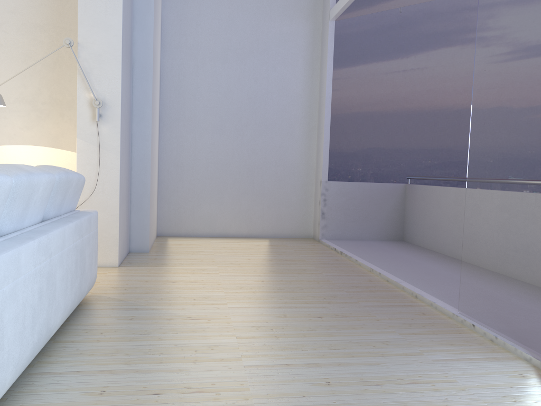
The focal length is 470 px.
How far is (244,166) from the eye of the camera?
6047 millimetres

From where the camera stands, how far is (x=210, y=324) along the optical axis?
2.63 meters

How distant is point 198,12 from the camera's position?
581 centimetres

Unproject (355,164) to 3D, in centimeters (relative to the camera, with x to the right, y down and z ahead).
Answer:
(172, -77, 942)

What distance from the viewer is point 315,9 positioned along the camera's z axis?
605cm

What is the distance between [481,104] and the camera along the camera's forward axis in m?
2.73

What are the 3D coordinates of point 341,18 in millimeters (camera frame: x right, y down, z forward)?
(1511, -3945, 10038)

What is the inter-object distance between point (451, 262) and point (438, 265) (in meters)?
0.27

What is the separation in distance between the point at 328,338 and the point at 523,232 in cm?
113

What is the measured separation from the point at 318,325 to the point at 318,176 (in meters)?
3.56

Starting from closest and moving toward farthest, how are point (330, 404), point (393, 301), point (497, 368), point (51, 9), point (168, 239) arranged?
point (330, 404)
point (497, 368)
point (393, 301)
point (51, 9)
point (168, 239)

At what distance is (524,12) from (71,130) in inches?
153

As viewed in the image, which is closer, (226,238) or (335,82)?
(226,238)

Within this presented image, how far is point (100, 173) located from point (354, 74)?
6.68m

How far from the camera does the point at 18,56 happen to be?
443 centimetres

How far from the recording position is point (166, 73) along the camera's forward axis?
19.0ft

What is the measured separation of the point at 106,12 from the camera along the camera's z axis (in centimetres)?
387

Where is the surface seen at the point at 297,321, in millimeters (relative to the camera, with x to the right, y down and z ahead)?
(159, 693, 2739)

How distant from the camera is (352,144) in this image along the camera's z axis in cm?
945

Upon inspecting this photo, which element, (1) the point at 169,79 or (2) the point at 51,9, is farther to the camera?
(1) the point at 169,79

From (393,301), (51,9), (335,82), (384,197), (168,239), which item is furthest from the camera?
(335,82)

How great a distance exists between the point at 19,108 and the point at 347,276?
11.3 ft

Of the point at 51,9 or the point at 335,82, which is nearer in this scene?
the point at 51,9
